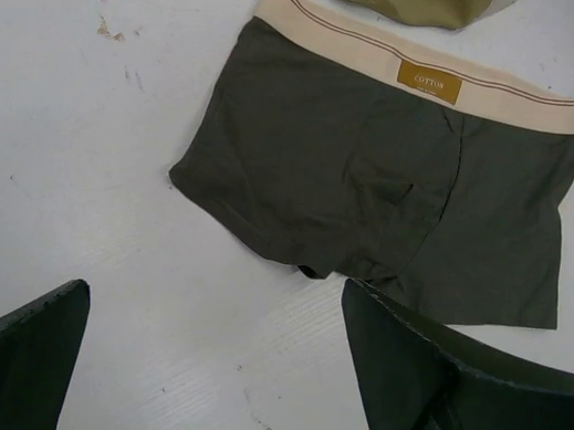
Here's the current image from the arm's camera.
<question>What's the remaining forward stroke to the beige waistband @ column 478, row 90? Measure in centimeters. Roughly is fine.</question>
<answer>25 cm along the approach axis.</answer>
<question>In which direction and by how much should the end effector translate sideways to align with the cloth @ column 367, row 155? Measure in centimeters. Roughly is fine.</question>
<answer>It comes to 12 cm right.</answer>
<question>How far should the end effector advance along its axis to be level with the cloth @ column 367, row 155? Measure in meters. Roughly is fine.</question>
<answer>The cloth @ column 367, row 155 is 0.20 m ahead.</answer>
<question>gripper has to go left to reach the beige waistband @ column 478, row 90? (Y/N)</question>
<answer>N</answer>
